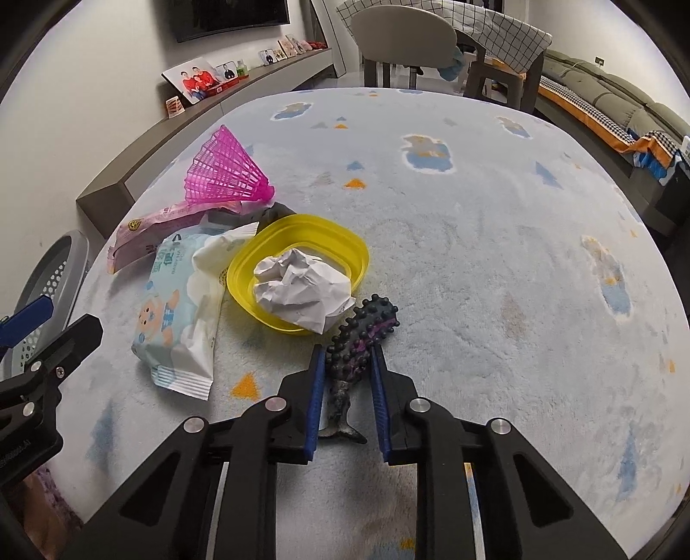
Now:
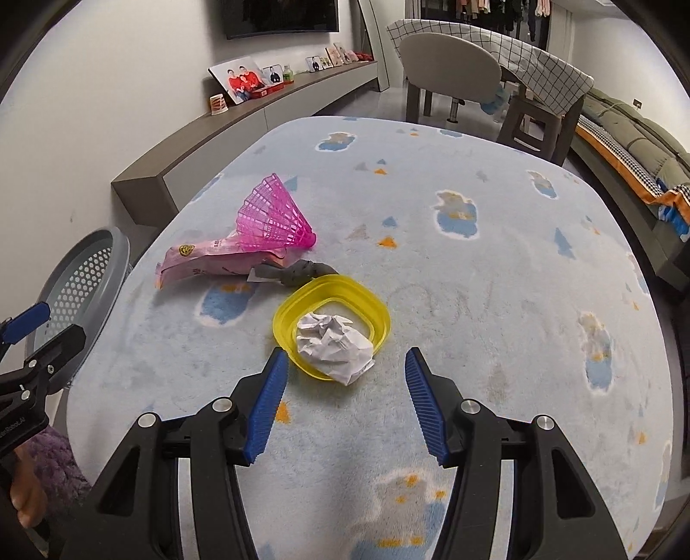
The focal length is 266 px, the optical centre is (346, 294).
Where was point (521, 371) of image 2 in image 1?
[536, 299]
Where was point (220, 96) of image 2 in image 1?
[176, 98]
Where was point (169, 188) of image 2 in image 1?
[131, 192]
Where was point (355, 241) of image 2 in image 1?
[319, 187]
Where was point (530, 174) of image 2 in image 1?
[499, 119]
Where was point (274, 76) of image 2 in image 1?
[228, 73]
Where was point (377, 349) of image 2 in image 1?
[355, 287]
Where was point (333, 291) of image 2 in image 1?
[297, 236]
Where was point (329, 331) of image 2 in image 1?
[291, 267]
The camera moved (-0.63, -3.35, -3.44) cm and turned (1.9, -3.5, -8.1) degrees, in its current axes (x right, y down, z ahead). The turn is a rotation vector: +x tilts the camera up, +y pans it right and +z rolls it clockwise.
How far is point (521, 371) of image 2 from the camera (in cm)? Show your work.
In image 1: (536, 299)
Lens distortion: too large to triangulate
Depth by eye ≈ 16.5 cm
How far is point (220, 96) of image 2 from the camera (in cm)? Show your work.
In image 1: (176, 98)
Lens distortion: too large to triangulate
Depth by eye ≈ 75.3 cm
